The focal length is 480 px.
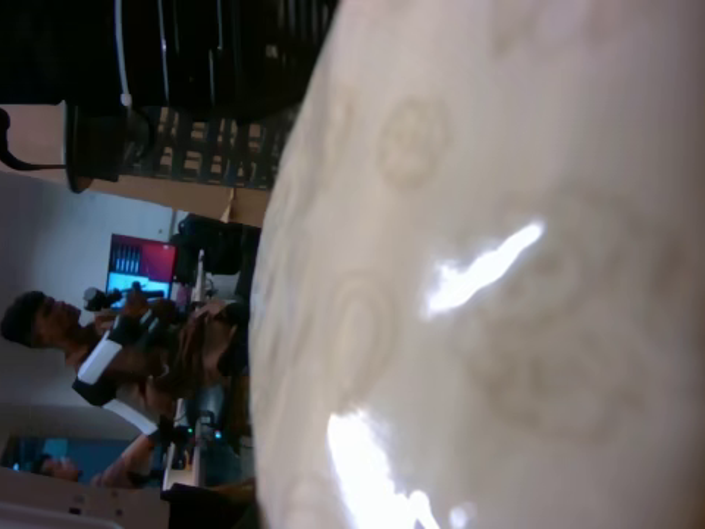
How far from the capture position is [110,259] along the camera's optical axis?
3125mm

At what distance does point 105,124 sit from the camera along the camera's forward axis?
0.36m

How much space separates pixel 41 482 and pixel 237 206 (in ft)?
1.94

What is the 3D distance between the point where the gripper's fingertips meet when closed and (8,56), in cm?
21.0

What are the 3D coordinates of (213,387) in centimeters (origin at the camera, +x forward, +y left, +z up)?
(187.3, 54.3, -48.1)

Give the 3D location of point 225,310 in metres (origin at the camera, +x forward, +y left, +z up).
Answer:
(1.944, 0.516, -0.188)

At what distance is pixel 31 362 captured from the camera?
3180mm

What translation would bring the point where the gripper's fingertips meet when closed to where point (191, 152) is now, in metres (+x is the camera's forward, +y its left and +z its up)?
(0.300, 0.134, 0.128)

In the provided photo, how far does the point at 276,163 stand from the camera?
422 millimetres

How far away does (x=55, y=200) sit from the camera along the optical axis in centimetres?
329.5

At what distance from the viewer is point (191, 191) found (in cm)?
83.3

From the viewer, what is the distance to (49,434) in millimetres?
3153

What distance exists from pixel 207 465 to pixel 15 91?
176.6cm

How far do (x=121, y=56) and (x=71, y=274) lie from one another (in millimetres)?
3571

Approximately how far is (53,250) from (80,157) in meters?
3.43

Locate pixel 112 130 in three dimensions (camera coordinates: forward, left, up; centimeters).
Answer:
(36.4, 18.4, 10.3)

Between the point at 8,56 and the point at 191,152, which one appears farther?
the point at 191,152

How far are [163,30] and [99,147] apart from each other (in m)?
0.23

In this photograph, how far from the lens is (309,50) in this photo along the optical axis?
0.609 ft

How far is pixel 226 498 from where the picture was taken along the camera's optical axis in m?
0.42

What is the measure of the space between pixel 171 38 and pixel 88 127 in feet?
0.72
